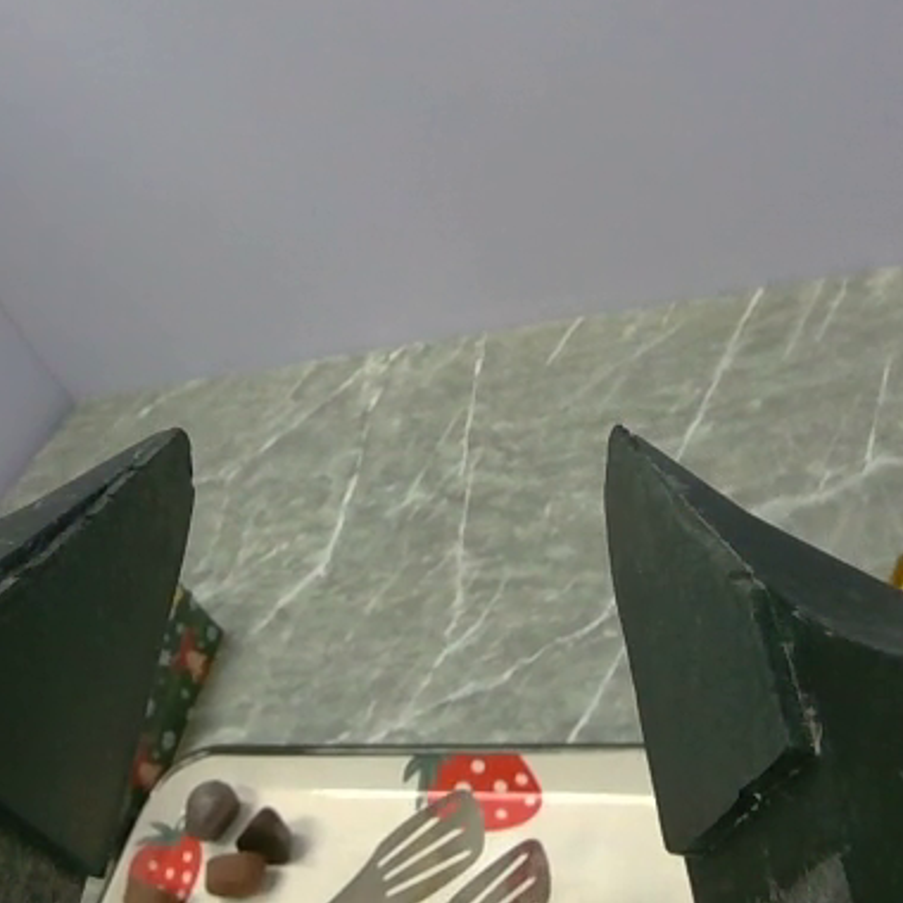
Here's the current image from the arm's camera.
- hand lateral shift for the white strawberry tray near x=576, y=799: 8.1 centimeters to the right
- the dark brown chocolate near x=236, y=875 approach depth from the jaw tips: 1.4 centimeters
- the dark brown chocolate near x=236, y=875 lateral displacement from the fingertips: 9.7 centimeters to the left
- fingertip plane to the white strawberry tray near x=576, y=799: 4.0 centimeters
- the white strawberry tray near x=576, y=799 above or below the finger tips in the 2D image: below
